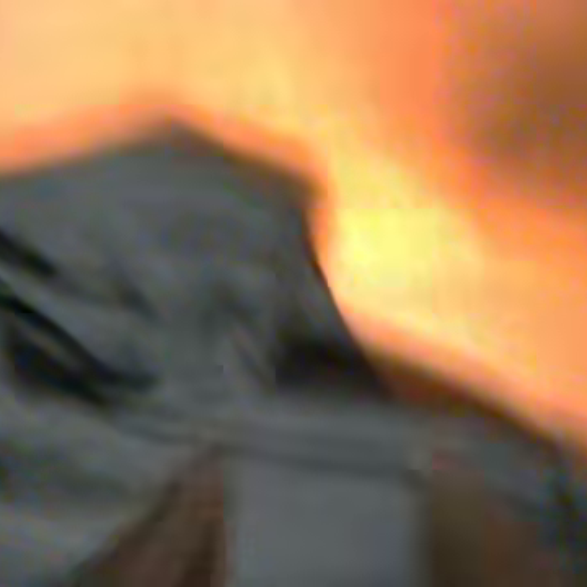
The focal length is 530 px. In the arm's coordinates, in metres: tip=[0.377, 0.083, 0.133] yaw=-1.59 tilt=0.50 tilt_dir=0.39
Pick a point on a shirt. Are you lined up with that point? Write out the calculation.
Shirt: at (51, 326)
Where the gripper would land: (392, 380)
Error right in the image ≈ -0.162 m
Error up in the image ≈ 0.021 m
Image right, in the arm's axes = (cos(yaw), sin(yaw)) = (cos(-1.59), sin(-1.59)) = (-0.019, -1.000)
Image up, in the arm's axes = (-sin(yaw), cos(yaw)) = (1.000, -0.019)
Move = error right × image right + error up × image up = -0.162 × (-0.019, -1.000) + 0.021 × (1.000, -0.019) = (0.024, 0.162) m
Goal = tip + move = (0.377, 0.083) + (0.024, 0.162) = (0.401, 0.245) m
Length of the move = √(0.024² + 0.162²) = 0.164 m
Lined up (within 0.02 m)? 0.164 ≥ 0.02, so no
